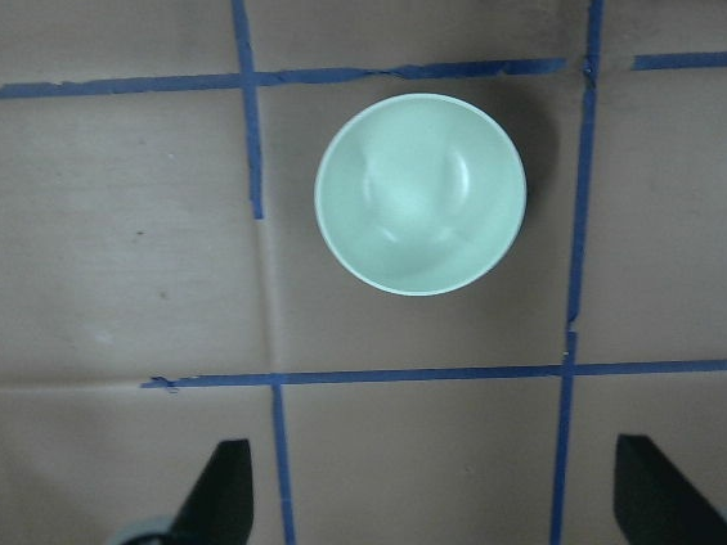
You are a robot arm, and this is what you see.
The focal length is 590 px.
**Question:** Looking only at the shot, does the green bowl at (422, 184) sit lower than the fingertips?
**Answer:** no

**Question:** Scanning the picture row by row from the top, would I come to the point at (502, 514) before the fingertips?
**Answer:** no

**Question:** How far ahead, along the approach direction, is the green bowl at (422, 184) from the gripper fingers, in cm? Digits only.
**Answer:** 27.7

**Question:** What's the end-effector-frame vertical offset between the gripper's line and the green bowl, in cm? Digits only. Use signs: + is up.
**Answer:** +7.1

